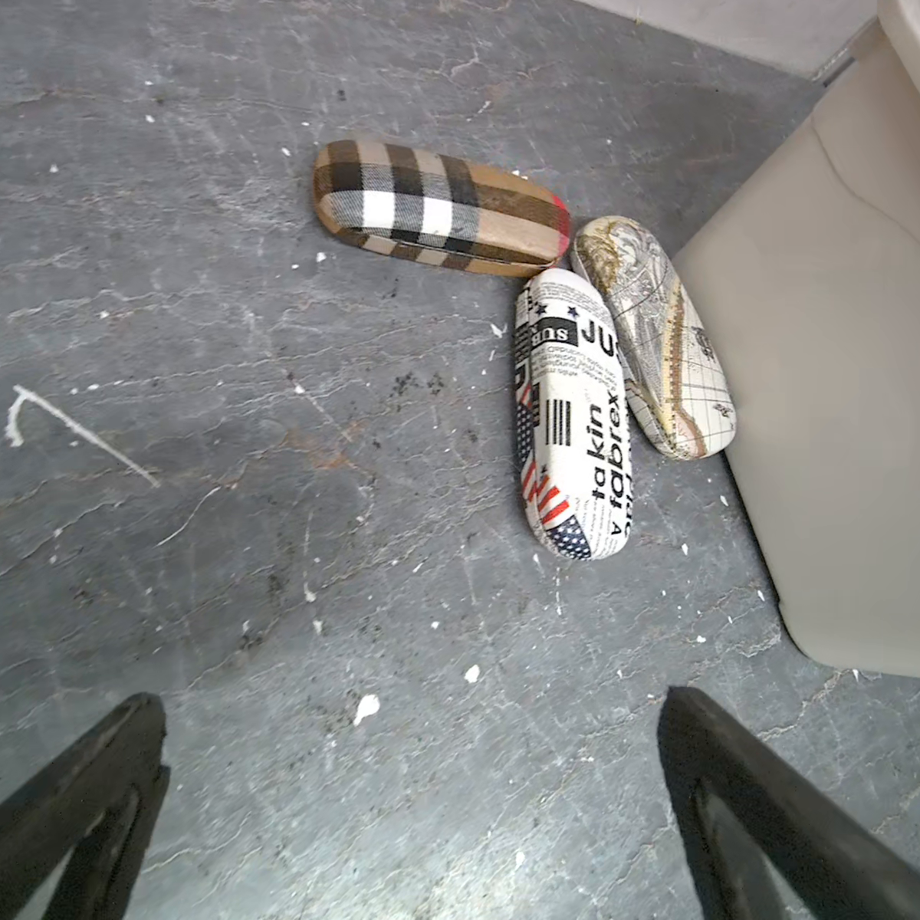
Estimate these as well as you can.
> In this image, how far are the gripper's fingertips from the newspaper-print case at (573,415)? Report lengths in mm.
196
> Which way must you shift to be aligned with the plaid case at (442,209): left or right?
right
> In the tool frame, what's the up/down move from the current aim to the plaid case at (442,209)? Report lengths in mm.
up by 66
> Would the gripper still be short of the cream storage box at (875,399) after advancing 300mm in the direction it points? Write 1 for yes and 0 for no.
0
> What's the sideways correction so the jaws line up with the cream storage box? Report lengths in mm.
right by 227
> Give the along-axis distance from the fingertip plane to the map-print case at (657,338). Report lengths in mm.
242
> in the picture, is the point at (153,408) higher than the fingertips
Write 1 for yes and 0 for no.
1
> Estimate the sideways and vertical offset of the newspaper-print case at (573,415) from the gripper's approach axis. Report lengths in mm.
right by 81; down by 20
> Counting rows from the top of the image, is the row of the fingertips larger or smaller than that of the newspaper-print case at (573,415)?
larger
